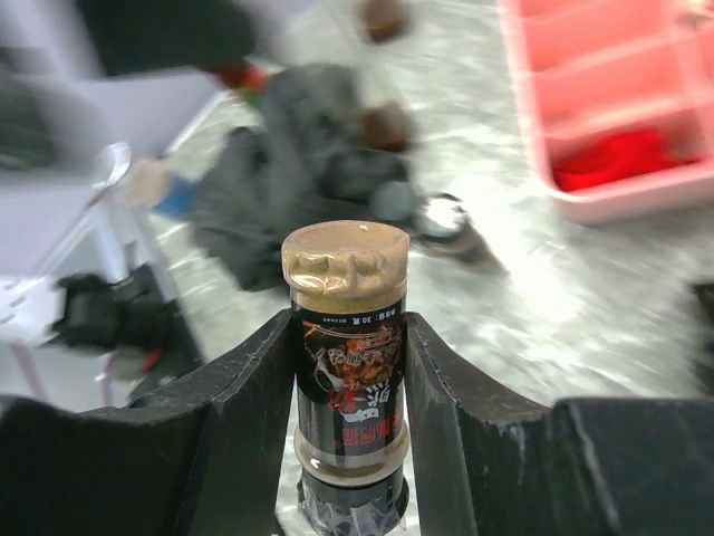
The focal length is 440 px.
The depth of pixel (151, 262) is 63 cm.
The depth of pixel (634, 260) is 37 cm.
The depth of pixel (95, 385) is 63 cm.
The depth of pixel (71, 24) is 15 cm.
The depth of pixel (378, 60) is 54 cm.
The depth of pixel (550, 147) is 37 cm.
